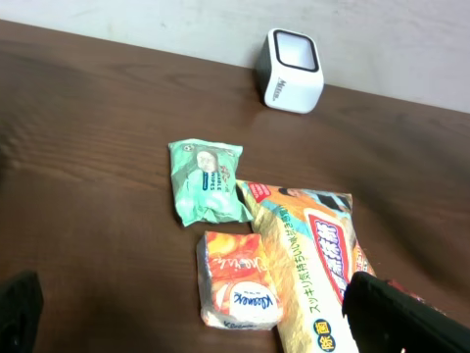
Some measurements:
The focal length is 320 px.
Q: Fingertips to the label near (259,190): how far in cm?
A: 23.0 cm.
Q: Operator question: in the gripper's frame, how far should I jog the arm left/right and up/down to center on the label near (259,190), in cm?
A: Right by 6.8 cm, down by 7.8 cm.
